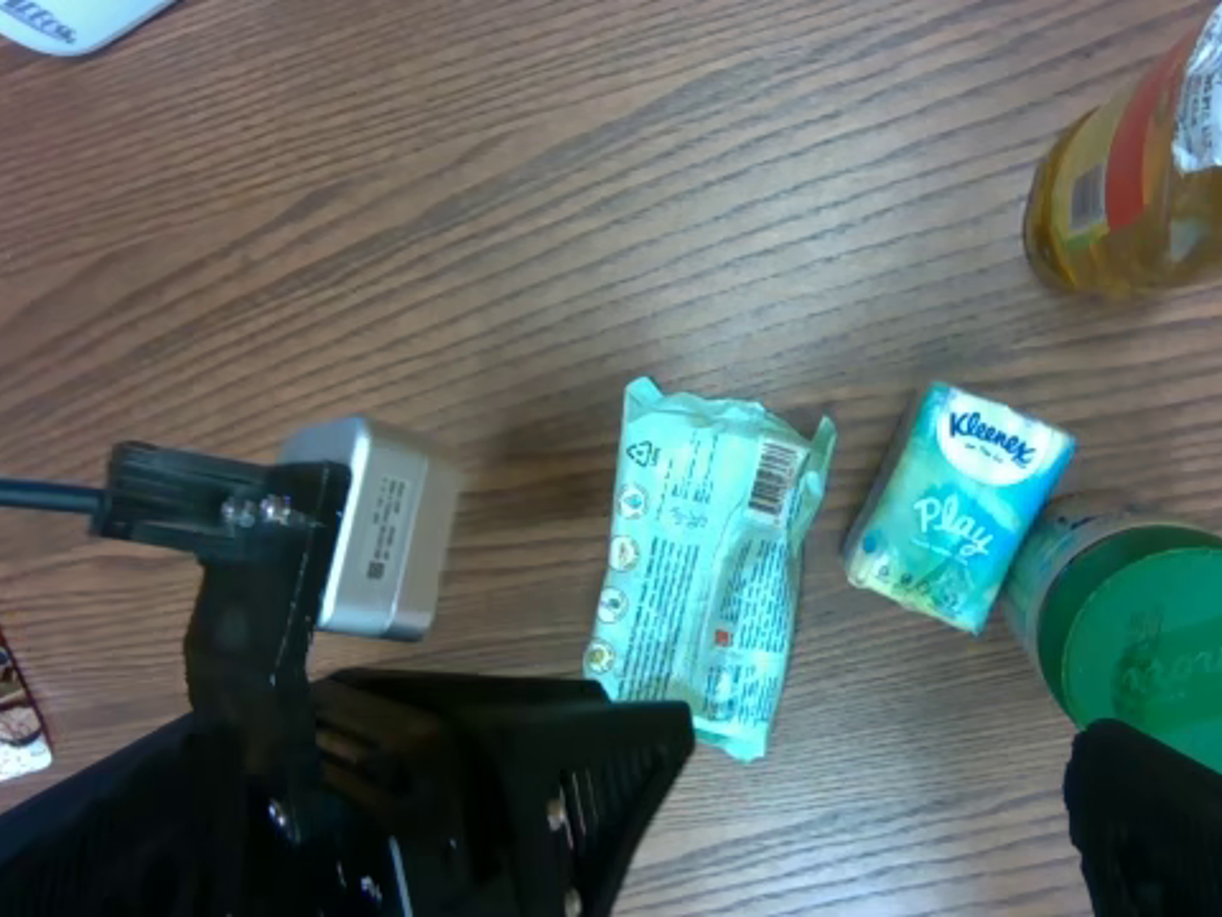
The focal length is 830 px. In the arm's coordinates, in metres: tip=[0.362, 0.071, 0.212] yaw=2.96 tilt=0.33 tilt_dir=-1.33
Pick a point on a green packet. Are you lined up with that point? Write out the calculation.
Green packet: pixel (719, 480)
Spot straight below the gripper: (757, 484)
Gap right in the picture ≈ -0.014 m
Gap up in the picture ≈ 0.002 m
Picture right, in the arm's axes = (cos(yaw), sin(yaw)) = (cos(2.96), sin(2.96)) = (-0.984, 0.181)
Picture up, in the arm's axes = (-sin(yaw), cos(yaw)) = (-0.181, -0.984)
Move = gap right * picture right + gap up * picture up = -0.014 * (-0.984, 0.181) + 0.002 * (-0.181, -0.984) = (0.013, -0.005) m
Target = tip + move = (0.362, 0.071) + (0.013, -0.005) = (0.375, 0.066) m
Distance to move = sqrt(0.013^2 + (-0.005)^2) = 0.014 m
Lined up (within 0.02 m)? 0.014 < 0.02, so yes
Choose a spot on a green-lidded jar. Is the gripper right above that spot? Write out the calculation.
Green-lidded jar: pixel (1172, 635)
Spot straight below the gripper: (757, 484)
Gap right in the picture ≈ 0.112 m
Gap up in the picture ≈ -0.026 m
Picture right, in the arm's axes = (cos(yaw), sin(yaw)) = (cos(2.96), sin(2.96)) = (-0.984, 0.181)
Picture up, in the arm's axes = (-sin(yaw), cos(yaw)) = (-0.181, -0.984)
Move = gap right * picture right + gap up * picture up = 0.112 * (-0.984, 0.181) + (-0.026) * (-0.181, -0.984) = (-0.106, 0.046) m
Target = tip + move = (0.362, 0.071) + (-0.106, 0.046) = (0.256, 0.117) m
Distance to move = sqrt((-0.106)^2 + 0.046^2) = 0.116 m
Lined up (within 0.02 m)? 0.116 >= 0.02, so no
